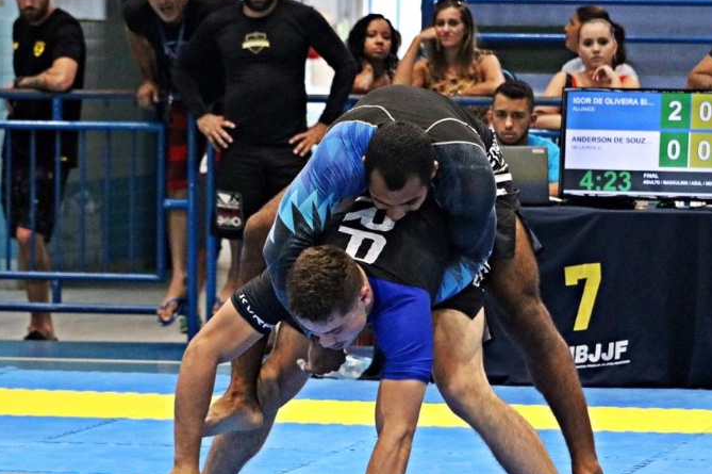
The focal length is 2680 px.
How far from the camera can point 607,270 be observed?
13.5 meters

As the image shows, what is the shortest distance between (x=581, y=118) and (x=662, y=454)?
2.96 metres

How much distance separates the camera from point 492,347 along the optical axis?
1372cm

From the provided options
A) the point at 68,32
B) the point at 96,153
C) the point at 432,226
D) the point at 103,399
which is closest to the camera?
the point at 432,226

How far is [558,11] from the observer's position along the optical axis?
809 inches

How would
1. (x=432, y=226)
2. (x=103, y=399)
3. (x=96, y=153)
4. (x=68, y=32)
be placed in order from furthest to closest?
1. (x=96, y=153)
2. (x=68, y=32)
3. (x=103, y=399)
4. (x=432, y=226)

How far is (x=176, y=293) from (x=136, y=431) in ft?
11.4

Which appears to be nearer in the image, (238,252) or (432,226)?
(432,226)

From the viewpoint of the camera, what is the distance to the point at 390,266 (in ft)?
24.2

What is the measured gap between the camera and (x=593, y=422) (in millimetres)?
12244

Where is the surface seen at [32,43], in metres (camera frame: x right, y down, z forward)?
(-1.92, -1.15, 15.93)

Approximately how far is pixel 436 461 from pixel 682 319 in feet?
10.3

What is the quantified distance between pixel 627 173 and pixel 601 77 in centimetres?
100

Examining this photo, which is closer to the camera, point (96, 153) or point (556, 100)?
point (556, 100)

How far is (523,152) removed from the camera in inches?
520

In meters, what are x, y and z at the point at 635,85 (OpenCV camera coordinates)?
(1.54, -0.83, 14.68)

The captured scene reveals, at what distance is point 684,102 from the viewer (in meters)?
13.6

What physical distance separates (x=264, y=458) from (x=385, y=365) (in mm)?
3569

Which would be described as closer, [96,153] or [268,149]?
[268,149]

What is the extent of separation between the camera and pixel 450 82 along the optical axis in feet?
48.5

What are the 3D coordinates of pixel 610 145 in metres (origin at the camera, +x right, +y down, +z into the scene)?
(1.29, -0.47, 13.60)

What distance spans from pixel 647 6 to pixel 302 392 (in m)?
7.77

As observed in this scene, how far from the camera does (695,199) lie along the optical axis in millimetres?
13623
